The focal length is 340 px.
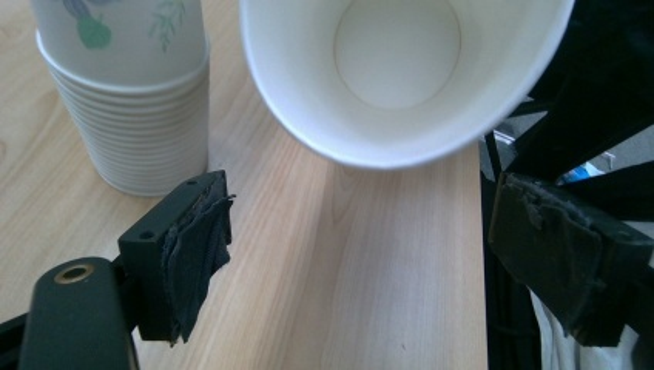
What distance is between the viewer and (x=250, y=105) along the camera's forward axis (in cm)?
28.4

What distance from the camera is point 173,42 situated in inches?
5.52

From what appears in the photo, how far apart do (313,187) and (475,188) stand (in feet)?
0.52

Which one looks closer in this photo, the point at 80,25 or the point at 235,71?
the point at 80,25

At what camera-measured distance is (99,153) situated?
0.19 meters

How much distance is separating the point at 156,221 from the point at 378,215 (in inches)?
8.22

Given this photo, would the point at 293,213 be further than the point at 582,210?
Yes

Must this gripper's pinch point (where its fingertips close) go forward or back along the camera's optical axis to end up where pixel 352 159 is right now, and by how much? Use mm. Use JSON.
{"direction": "back", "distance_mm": 26}

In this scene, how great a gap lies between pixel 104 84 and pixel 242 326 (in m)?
0.14

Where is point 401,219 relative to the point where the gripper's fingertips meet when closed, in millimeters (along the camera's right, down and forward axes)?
(50, 20, 155)

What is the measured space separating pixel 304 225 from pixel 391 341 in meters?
0.10

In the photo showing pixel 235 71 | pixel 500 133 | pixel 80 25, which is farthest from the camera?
pixel 500 133

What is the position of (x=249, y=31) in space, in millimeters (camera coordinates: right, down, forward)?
(-21, -42, 90)

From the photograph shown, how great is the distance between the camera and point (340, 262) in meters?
0.23

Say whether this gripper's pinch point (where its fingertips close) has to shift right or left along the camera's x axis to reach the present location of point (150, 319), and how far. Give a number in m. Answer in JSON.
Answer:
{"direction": "left", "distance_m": 0.046}

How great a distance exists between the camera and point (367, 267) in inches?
9.35

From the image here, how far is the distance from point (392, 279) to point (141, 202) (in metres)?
0.18

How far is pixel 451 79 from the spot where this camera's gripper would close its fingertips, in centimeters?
6.7

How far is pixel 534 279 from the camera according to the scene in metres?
0.08

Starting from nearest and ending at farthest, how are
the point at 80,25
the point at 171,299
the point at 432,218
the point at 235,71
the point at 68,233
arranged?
the point at 171,299, the point at 80,25, the point at 68,233, the point at 432,218, the point at 235,71

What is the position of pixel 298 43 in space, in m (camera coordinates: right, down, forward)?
(-0.010, -0.048, 0.113)

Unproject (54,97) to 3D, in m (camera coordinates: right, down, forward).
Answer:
(-0.193, -0.062, 0.236)

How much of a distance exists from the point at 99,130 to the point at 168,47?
0.204 feet

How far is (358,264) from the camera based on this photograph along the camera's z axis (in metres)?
0.24

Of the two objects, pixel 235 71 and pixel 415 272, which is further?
pixel 235 71

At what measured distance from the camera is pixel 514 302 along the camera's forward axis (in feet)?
0.86

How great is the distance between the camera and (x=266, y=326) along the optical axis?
7.81 inches
